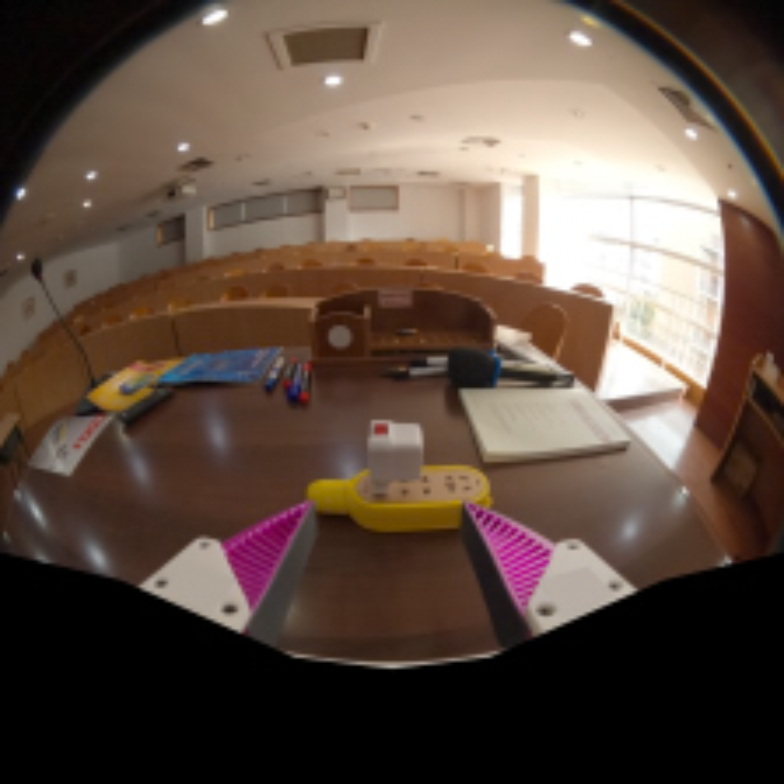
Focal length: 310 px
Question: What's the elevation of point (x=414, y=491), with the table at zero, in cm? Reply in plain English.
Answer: Point (x=414, y=491) is 3.3 cm above the table.

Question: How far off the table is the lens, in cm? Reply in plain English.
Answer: The camera is 25.3 cm above the table.

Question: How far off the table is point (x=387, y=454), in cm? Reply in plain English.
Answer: Relative to the table, the height of point (x=387, y=454) is 8.6 cm.

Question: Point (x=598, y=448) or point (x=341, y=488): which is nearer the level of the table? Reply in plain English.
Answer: Of point (x=598, y=448) and point (x=341, y=488), point (x=598, y=448) is lower.

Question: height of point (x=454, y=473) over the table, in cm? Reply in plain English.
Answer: Point (x=454, y=473) is 3.2 cm above the table.

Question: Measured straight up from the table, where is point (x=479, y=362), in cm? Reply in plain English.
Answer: Measured up from the table, point (x=479, y=362) is at 4.8 cm.

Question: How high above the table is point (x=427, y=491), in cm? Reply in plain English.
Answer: Relative to the table, the height of point (x=427, y=491) is 3.1 cm.

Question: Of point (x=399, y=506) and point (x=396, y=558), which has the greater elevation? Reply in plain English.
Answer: The one that's higher is point (x=399, y=506).

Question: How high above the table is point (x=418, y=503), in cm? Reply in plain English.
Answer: Relative to the table, the height of point (x=418, y=503) is 3.2 cm.

